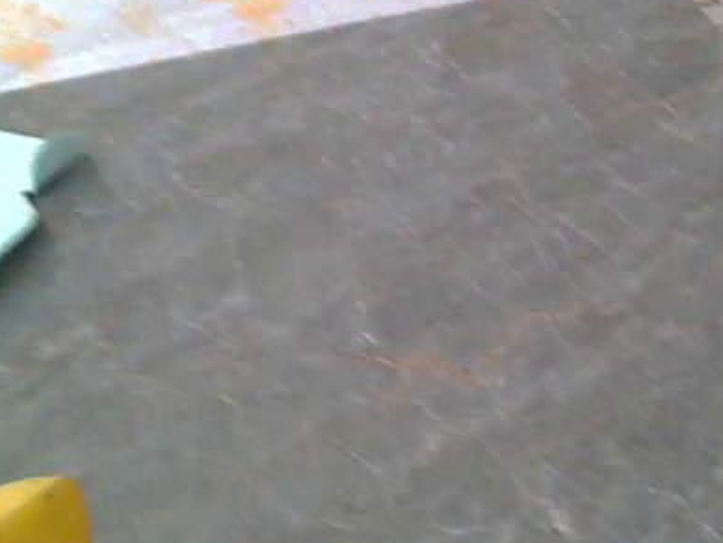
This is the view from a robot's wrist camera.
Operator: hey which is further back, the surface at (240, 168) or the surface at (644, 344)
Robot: The farther one is the surface at (240, 168).
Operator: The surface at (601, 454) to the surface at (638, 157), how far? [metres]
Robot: Roughly 0.154m.
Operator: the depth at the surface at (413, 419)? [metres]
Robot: I'd estimate 0.262m.
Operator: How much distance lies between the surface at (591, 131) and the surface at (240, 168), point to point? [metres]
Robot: That's roughly 0.178m.
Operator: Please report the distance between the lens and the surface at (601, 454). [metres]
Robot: It's 0.238m away.
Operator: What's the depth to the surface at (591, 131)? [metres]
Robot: I'd estimate 0.346m.
